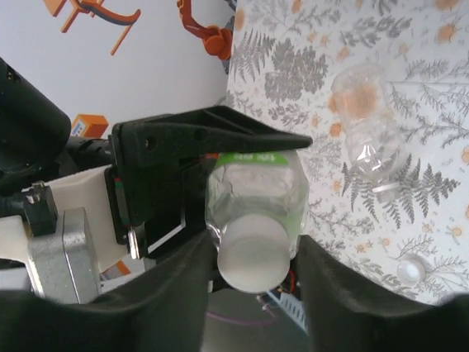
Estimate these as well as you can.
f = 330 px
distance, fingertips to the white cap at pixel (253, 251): 1.3 cm
